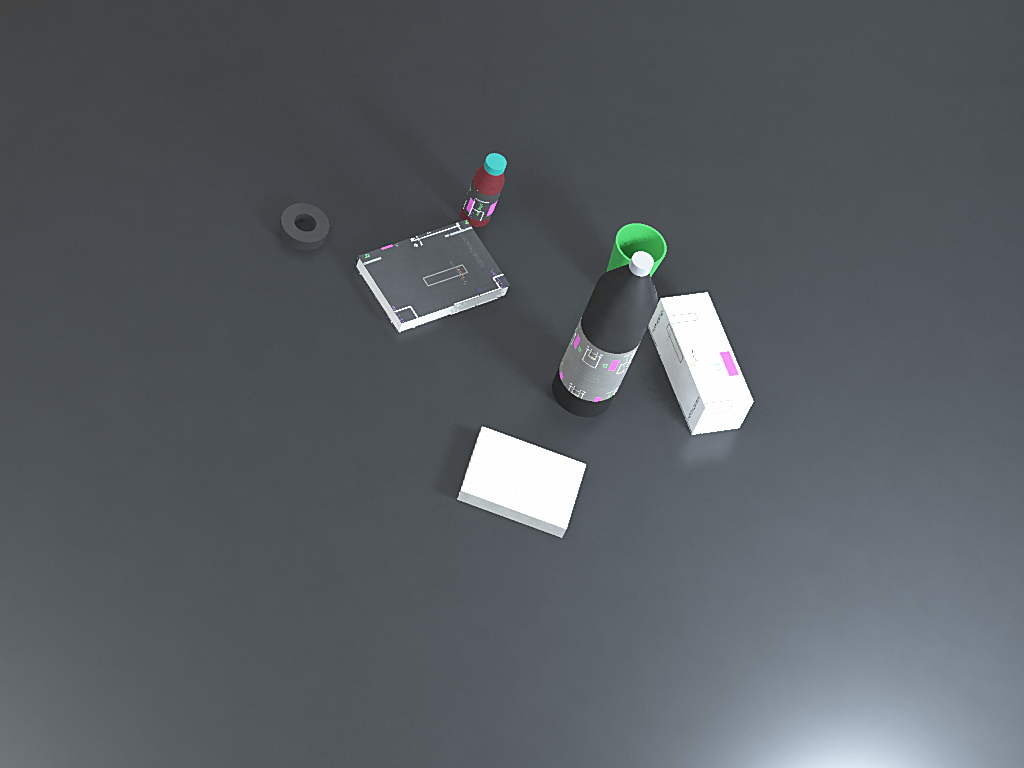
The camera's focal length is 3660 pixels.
how far is it the bottle at pixel (484, 191) to the box at pixel (700, 363)
Approximately 0.40 metres
Along the viewing direction, how far away is the box at pixel (700, 363)?
Approximately 5.14 metres
What's the distance from my viewpoint to point (572, 395)?
Approximately 5.09 metres
Does the bottle at pixel (484, 191) lie beyond 12 metres of the camera? True or false?
False
the depth at point (573, 360)?
Approximately 5.05 metres
If you stretched a string from point (420, 282) straight to point (627, 243), how long would it be?
Approximately 0.31 metres
what is distance of point (627, 243) to the camera
Approximately 5.23 metres
How far are point (573, 360) and point (573, 496) from each other?
Approximately 0.19 metres
